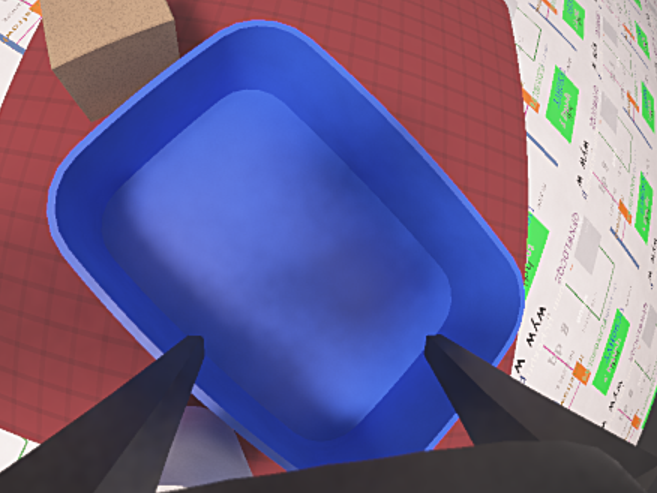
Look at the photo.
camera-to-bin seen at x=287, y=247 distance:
21.4 cm.
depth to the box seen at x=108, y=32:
13.2 cm.
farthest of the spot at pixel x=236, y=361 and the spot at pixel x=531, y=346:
The spot at pixel x=531, y=346.
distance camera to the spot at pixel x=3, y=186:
16.8 cm.
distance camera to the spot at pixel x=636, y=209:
33.9 cm.
